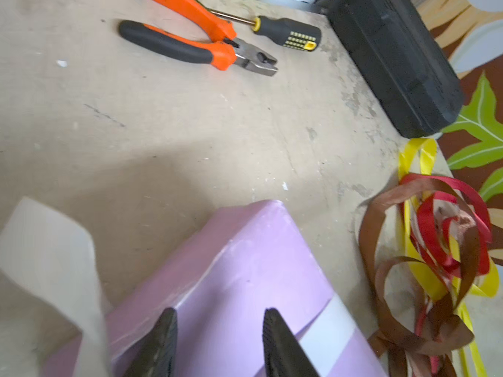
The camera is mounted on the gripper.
* **side offset from the fingertips to the lilac gift box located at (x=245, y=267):** 1 cm to the right
* **forward reach from the jaw tips to the lilac gift box:** 3 cm
